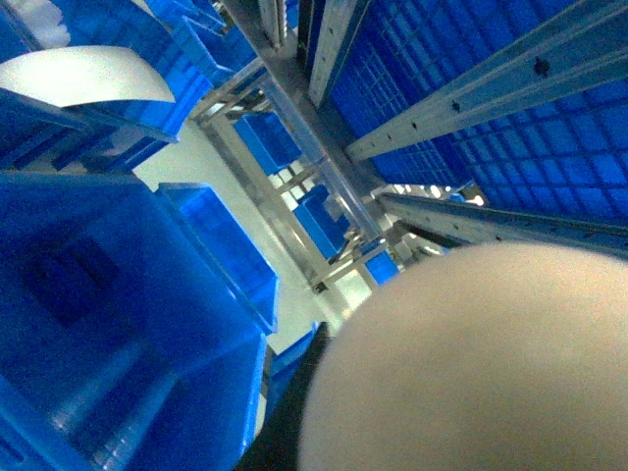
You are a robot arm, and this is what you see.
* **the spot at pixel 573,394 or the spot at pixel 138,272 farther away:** spot at pixel 138,272
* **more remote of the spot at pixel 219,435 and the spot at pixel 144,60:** spot at pixel 144,60
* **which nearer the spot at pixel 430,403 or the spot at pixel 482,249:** spot at pixel 430,403
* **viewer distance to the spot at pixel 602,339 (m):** 0.062
